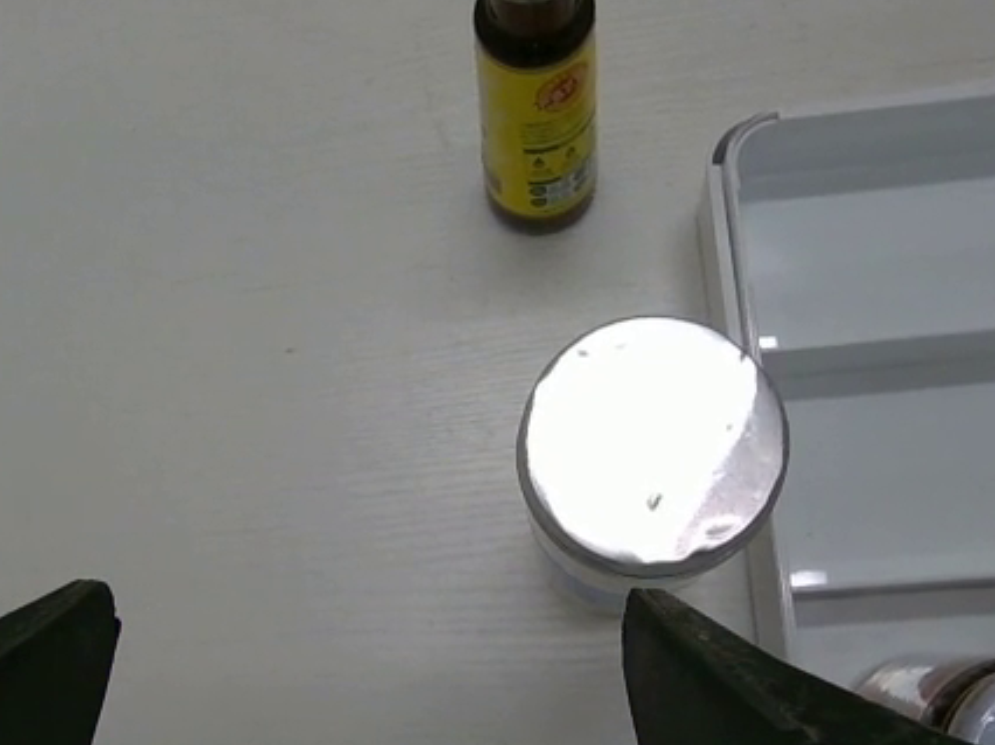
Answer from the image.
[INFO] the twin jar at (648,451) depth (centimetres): 19.7
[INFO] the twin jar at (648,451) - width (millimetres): 57
